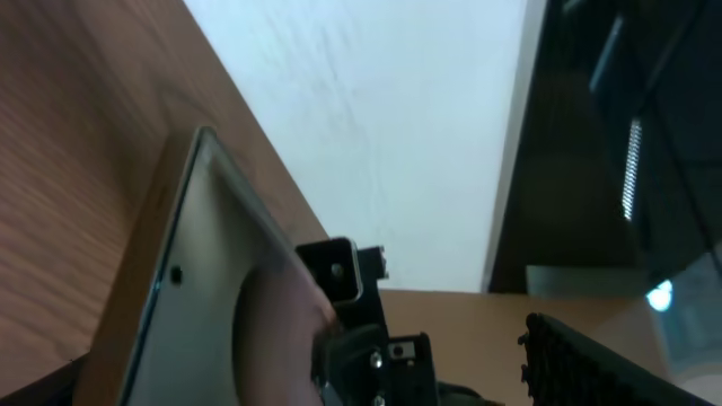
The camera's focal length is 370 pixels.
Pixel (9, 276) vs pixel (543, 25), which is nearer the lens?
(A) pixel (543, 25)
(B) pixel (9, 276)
B
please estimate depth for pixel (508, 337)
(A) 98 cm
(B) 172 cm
A
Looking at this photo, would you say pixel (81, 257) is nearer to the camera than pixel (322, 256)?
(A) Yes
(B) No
B
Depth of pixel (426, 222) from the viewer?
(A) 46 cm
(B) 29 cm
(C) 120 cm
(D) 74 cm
D
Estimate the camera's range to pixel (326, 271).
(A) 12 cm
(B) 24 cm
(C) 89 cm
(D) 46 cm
B
